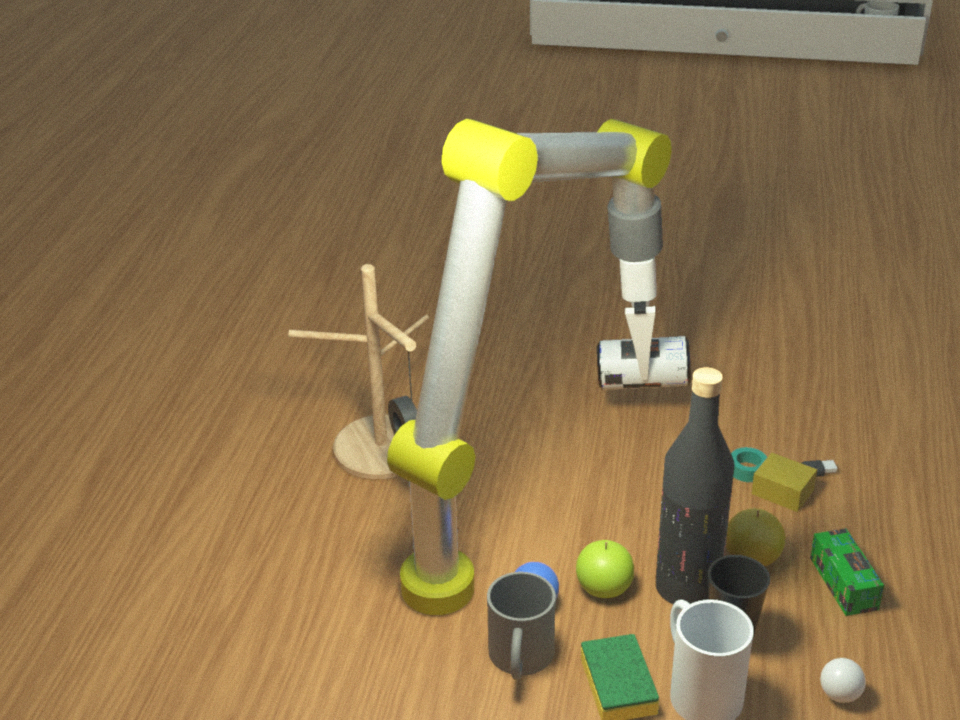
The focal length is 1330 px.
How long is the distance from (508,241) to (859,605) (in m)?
0.95

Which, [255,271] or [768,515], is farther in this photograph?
[255,271]

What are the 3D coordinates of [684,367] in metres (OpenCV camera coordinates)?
(0.268, 0.010, 1.744)

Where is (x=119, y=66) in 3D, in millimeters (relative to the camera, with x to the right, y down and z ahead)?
(-787, -641, 2904)

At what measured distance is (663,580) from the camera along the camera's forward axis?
152.8cm

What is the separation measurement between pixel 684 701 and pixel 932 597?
354 millimetres

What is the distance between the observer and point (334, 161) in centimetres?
249.9

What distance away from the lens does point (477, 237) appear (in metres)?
1.34

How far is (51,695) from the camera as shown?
1.44 metres

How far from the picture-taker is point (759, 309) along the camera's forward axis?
2047mm

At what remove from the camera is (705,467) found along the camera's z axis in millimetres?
1419

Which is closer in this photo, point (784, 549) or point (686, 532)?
point (686, 532)

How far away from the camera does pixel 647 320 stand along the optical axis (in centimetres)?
167.8

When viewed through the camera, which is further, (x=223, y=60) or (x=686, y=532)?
(x=223, y=60)

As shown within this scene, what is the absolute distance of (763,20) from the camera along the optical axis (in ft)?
9.18

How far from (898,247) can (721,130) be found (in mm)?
513

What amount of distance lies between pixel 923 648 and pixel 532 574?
0.44m
